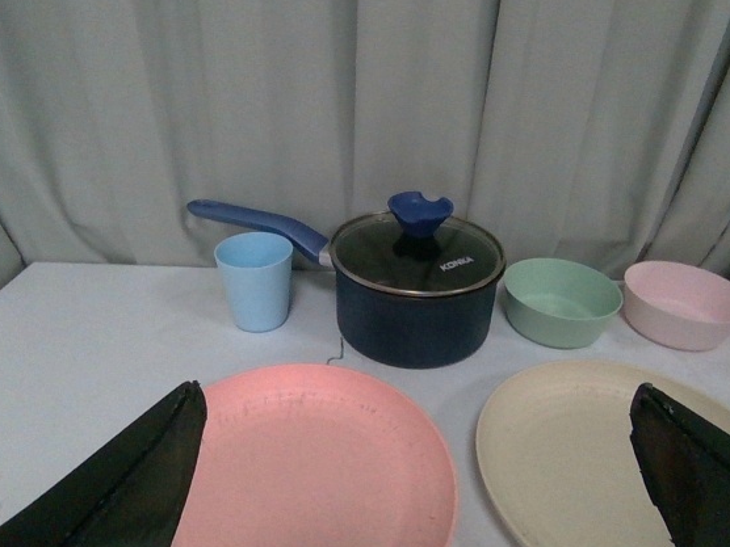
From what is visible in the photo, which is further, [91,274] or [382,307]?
[91,274]

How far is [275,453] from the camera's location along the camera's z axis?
407 mm

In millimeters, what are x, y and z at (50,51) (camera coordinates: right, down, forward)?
(-302, -213, 497)

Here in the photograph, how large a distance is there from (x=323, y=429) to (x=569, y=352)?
265 mm

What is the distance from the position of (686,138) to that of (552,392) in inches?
12.08

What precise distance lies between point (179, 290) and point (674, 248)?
57.8 centimetres

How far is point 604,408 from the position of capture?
1.484 feet

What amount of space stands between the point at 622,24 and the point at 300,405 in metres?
0.454

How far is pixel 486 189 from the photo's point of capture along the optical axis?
0.565 metres

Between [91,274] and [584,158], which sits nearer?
[584,158]

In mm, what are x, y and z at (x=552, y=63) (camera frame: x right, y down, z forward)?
(173, -194, 485)

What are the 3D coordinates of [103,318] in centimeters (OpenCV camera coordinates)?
(-28.2, 4.8, 55.8)

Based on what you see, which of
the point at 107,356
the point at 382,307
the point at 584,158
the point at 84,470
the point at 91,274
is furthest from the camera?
the point at 91,274

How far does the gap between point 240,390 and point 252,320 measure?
0.107m

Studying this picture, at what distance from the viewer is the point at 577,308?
584 millimetres

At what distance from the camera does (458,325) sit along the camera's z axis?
48.0 cm

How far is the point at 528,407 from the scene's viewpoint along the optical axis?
44.4 centimetres

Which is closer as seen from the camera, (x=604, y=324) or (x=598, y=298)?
(x=604, y=324)

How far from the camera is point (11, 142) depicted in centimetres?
53.6

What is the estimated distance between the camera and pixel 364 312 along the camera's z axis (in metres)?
0.483

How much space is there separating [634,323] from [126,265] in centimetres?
59.7

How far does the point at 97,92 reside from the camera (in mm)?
503

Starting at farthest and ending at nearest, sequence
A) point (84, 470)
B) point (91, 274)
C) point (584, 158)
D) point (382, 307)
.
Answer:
point (91, 274), point (584, 158), point (382, 307), point (84, 470)
